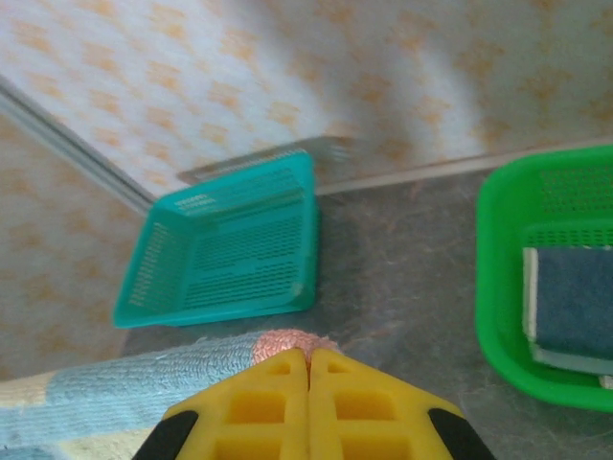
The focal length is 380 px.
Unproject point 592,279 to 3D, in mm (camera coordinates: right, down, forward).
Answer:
(294, 55, 386)

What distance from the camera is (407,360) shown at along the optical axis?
46.4 cm

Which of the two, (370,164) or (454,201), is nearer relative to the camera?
(454,201)

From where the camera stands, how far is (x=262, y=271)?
2.107 ft

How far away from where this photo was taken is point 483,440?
38.8 centimetres

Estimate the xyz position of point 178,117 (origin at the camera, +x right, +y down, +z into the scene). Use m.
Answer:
(-0.224, -0.186, 0.633)

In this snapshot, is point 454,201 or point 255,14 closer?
point 255,14

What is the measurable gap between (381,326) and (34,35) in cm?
64.4

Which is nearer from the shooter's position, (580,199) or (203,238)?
(580,199)

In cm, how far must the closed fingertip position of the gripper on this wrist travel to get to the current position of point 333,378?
2.0

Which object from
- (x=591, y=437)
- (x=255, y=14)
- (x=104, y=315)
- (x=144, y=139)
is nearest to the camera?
(x=591, y=437)

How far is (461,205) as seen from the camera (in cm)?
54.6

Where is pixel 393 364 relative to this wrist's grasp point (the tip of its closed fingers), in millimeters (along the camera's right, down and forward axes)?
(104, 138, 376)

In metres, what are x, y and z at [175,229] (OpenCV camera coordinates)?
(-0.266, 0.005, 0.738)

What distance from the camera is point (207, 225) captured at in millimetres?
756

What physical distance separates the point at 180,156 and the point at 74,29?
0.261m

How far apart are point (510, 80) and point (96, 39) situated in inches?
22.49

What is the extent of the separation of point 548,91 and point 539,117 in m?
0.043

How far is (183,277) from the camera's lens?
71.7 centimetres

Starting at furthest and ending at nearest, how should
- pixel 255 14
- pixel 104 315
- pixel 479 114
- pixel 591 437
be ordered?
pixel 104 315, pixel 479 114, pixel 255 14, pixel 591 437

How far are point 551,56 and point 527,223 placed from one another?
0.666ft

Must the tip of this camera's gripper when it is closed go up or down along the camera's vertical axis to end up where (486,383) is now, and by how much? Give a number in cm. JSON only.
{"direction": "down", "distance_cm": 14.0}

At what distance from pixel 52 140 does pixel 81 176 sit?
86 millimetres

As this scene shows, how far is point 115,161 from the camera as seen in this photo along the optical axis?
77.2 centimetres

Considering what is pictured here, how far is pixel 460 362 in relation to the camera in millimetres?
437

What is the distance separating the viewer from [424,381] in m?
0.443

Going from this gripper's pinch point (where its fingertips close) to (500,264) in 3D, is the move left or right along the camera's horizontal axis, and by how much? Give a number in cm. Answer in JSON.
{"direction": "right", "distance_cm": 20.6}
